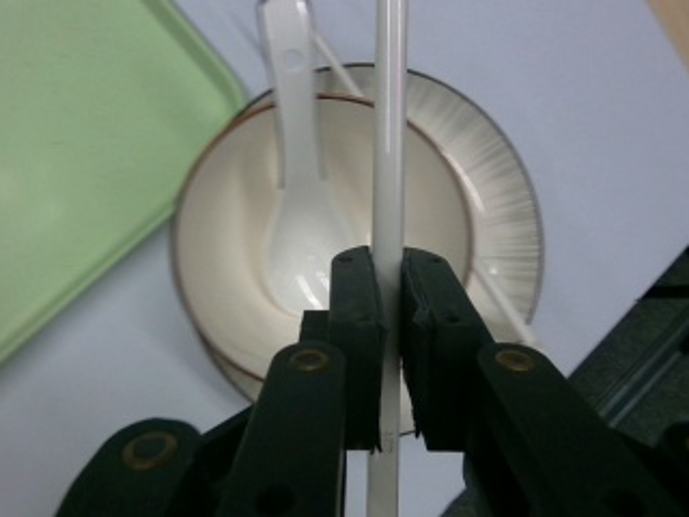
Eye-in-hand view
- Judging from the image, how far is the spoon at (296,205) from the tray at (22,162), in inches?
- 5.2 inches
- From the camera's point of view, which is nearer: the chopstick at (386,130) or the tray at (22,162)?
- the chopstick
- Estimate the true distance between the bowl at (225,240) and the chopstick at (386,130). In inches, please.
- 5.1 inches
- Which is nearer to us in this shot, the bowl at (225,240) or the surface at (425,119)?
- the bowl at (225,240)
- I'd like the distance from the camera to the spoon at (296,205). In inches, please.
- 7.9 inches
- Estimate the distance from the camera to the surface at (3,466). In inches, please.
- 8.6 inches
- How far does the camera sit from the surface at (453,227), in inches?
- 7.6 inches
